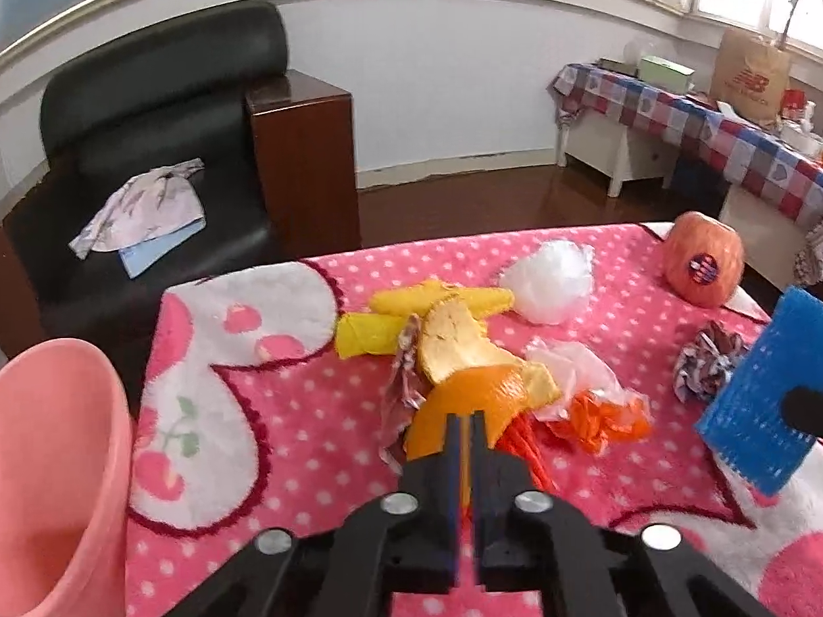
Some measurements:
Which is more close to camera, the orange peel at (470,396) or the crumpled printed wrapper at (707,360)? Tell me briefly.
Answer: The orange peel, by the look of it.
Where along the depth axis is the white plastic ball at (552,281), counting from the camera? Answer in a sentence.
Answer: I'd say 25.7 cm.
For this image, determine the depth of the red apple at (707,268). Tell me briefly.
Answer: About 28.6 cm from the camera.
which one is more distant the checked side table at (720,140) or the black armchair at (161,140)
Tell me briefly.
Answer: the checked side table
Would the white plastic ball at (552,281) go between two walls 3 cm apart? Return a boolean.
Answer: false
